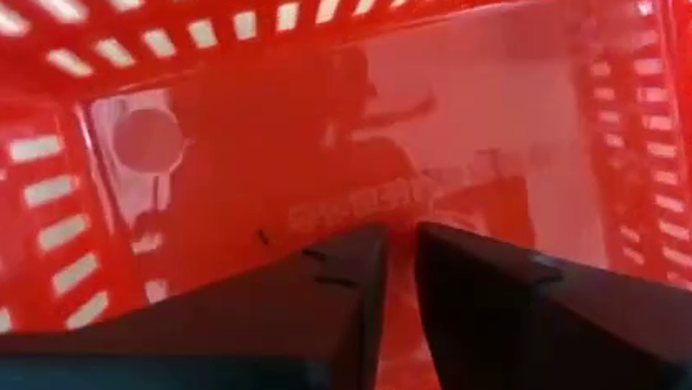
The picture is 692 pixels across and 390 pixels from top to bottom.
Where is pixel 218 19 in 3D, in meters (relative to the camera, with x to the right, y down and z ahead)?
(-0.020, -0.028, 0.083)

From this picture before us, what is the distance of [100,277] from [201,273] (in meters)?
0.018

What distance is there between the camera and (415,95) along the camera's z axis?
10.9 cm

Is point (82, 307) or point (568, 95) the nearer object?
point (82, 307)

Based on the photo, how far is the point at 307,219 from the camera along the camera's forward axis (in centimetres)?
10.9

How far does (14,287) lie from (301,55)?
0.063 m

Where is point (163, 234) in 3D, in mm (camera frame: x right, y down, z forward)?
(-36, 8, 105)

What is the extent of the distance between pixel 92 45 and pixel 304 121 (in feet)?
0.136

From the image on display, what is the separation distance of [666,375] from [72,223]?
3.56 inches

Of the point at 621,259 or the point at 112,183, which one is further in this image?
the point at 621,259

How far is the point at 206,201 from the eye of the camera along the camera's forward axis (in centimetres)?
10.6

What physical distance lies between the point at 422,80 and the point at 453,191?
2.4 cm

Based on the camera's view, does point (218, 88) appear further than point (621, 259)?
No

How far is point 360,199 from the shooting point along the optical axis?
11.0 centimetres

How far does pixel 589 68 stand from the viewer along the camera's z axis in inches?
4.61

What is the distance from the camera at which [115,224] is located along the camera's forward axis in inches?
4.03

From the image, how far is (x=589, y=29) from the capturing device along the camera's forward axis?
116mm

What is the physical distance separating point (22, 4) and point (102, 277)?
0.054 m

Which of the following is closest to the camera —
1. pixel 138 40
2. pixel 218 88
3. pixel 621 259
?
pixel 138 40

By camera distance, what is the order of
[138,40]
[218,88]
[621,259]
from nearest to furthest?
[138,40]
[218,88]
[621,259]

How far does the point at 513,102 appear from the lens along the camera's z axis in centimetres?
11.4

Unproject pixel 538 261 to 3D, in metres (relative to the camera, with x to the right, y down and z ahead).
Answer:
(0.024, 0.008, 0.068)

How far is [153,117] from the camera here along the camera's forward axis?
10.2cm
